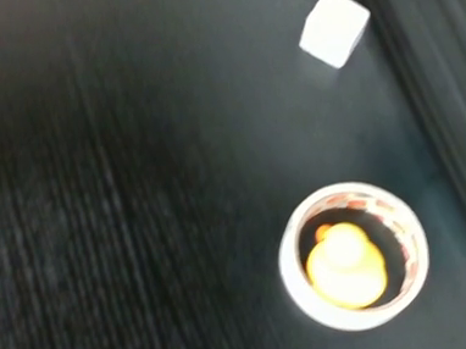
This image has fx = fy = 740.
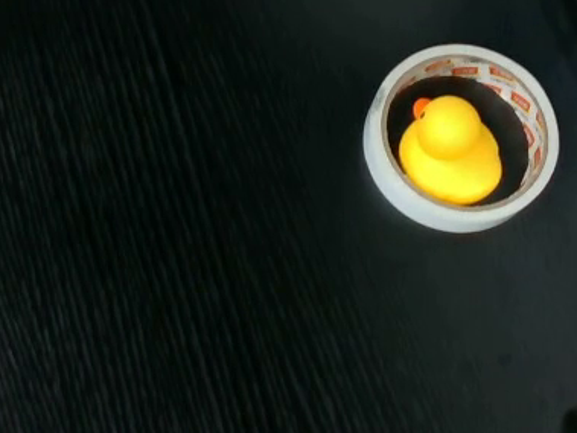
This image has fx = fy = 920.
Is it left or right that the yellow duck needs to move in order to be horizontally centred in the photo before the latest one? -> Left.
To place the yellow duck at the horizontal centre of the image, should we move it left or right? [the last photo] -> Left.
